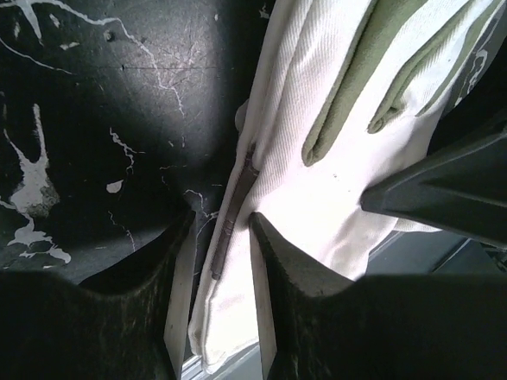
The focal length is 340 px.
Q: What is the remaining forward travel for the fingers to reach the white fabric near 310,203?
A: 1.7 cm.
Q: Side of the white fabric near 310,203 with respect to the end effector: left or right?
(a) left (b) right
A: (b) right
